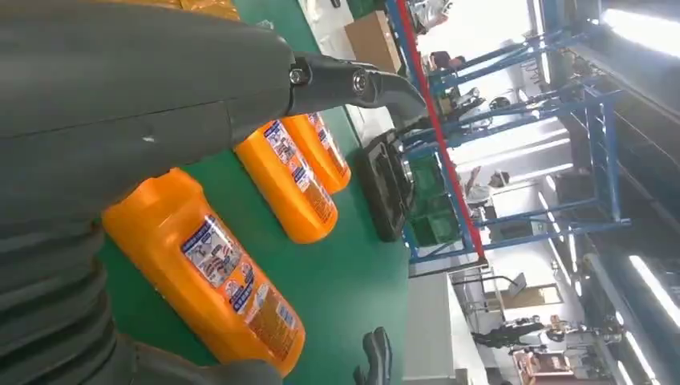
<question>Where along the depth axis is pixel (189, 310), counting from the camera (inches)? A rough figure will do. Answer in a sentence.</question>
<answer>I'd say 10 inches.</answer>
